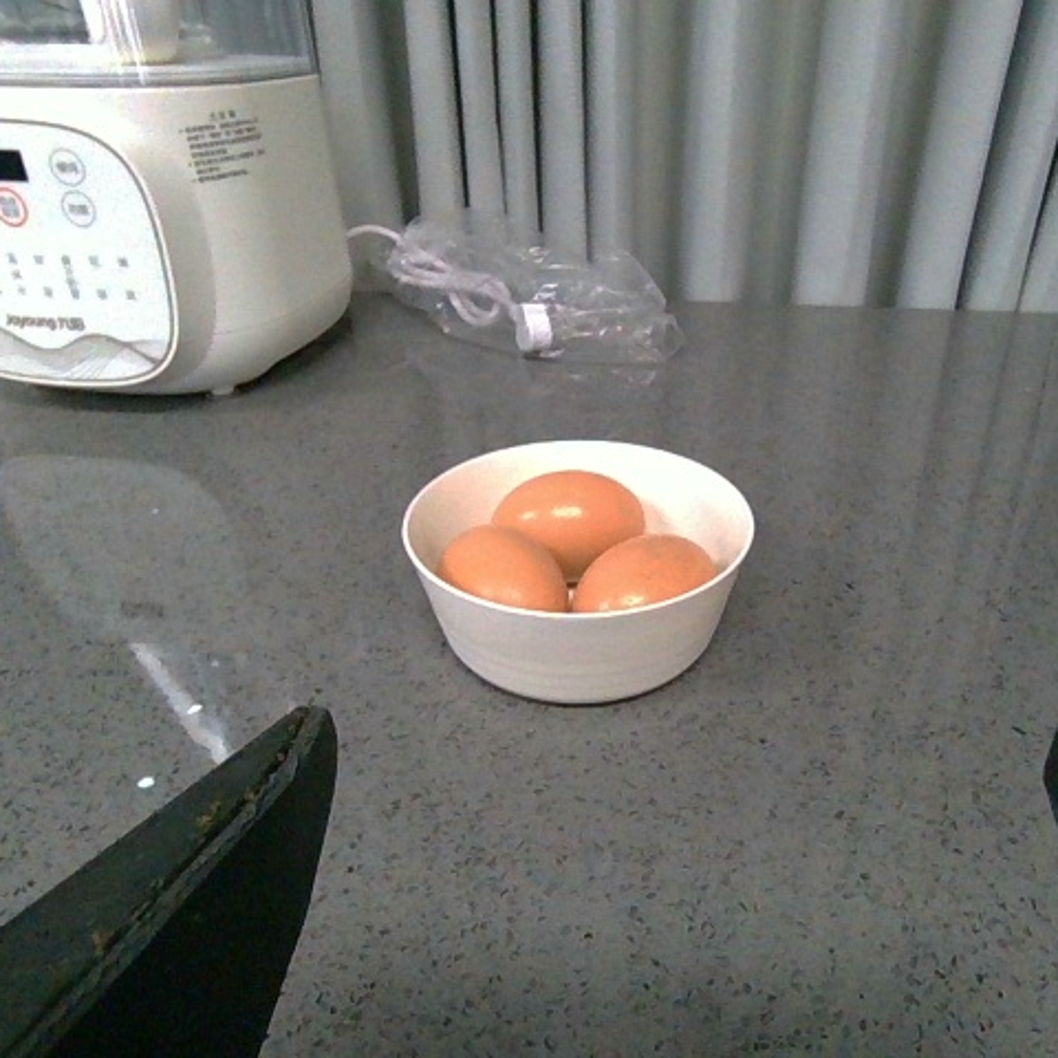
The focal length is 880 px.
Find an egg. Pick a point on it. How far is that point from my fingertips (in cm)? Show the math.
Where the fingertips would meet: at (674, 737), depth ≈ 10.0 cm
Egg: at (655, 567), depth ≈ 27.9 cm
Forward = object depth - fingertip depth = 27.9 - 10.0 = 17.9 cm
Right of the fingertips ≈ 0.8 cm
Down from the fingertips ≈ -1.4 cm
Straight-line distance = sqrt(forward^2 + right^2 + down^2) = sqrt(17.9^2 + 0.8^2 + (-1.4)^2) = 18.0 cm
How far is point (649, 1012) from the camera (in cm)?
19.8
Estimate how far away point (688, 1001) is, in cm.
20.0
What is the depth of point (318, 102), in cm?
53.9
